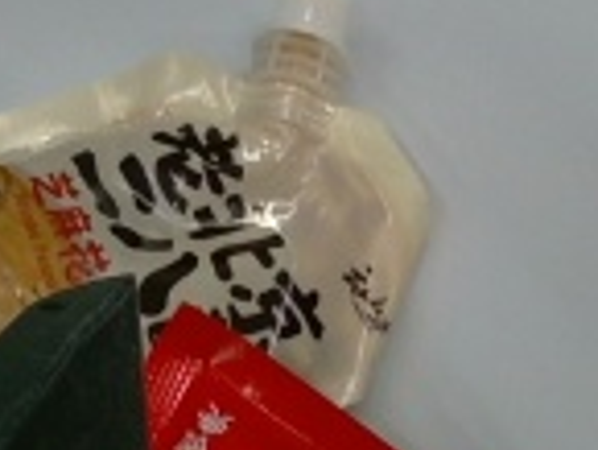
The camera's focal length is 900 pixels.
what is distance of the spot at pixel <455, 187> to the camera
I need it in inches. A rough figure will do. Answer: 8 in
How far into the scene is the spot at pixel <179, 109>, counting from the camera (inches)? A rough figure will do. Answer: 8 in
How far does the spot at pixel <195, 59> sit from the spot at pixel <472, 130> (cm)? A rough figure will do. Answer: 7 cm
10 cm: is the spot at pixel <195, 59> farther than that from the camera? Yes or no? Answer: Yes
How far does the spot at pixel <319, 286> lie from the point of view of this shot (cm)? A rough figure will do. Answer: 18 cm
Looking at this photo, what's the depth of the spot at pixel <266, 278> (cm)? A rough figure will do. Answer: 19 cm
